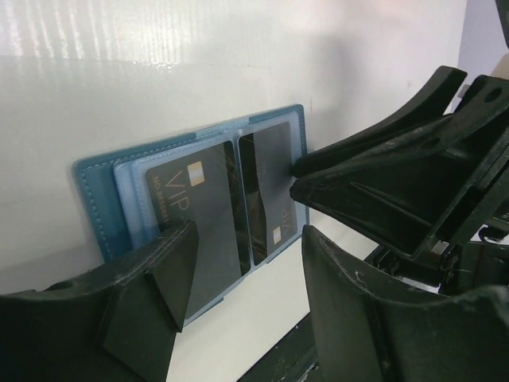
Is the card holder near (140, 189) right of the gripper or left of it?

left

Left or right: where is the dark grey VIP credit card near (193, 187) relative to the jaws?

left

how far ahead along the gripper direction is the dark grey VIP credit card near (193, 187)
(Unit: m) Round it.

0.02 m

